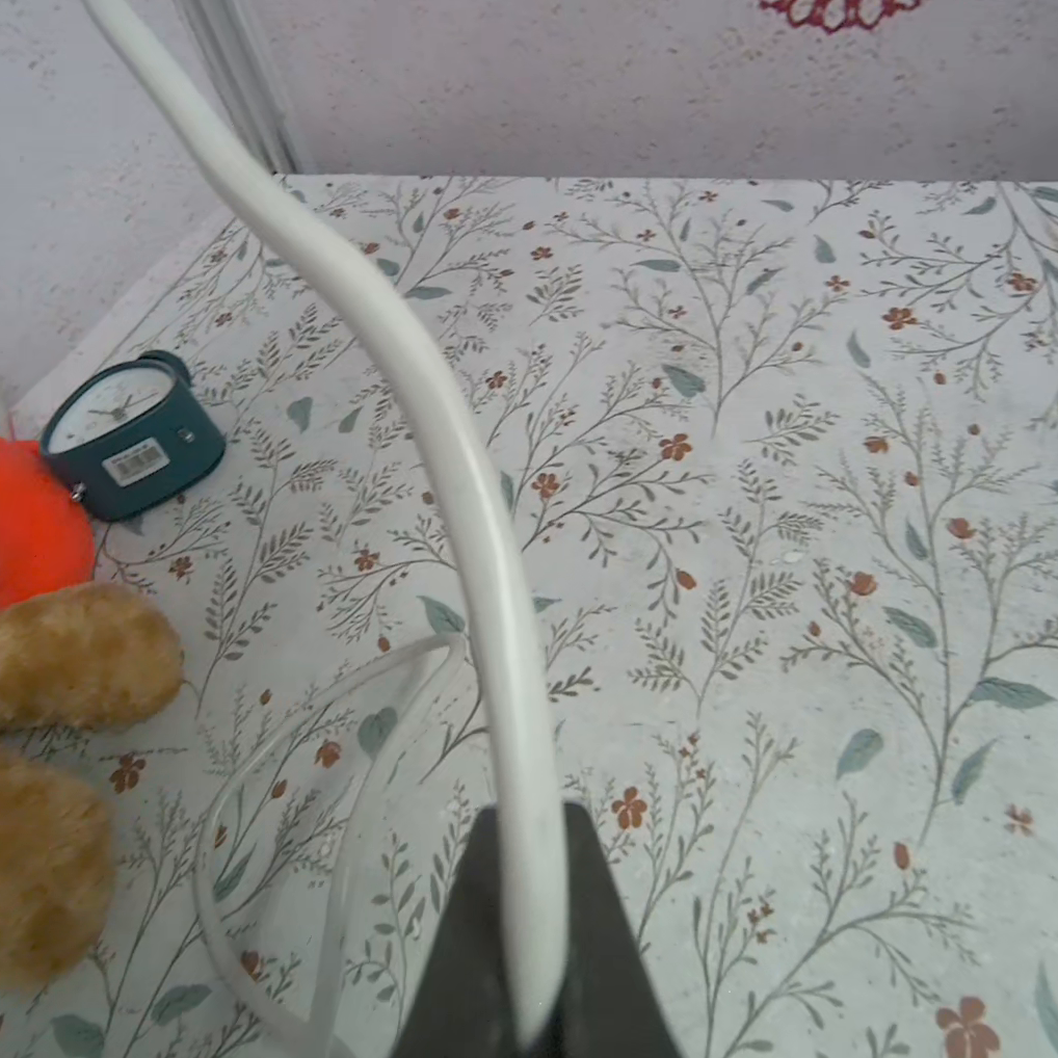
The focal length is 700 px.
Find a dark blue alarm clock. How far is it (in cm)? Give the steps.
Location: (128, 438)
Edge pixels: (95, 374), (164, 503)
Span in the image = √((164 − 95)² + (503 − 374)²) = 146 px
Physical span ≈ 9.0 cm
Distance from the camera = focal length × physical span ÷ span in the image = 700 × 9.0 ÷ 146 = 43.2 cm
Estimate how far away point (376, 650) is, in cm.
34.9
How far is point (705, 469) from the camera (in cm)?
38.0
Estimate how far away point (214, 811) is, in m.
0.31
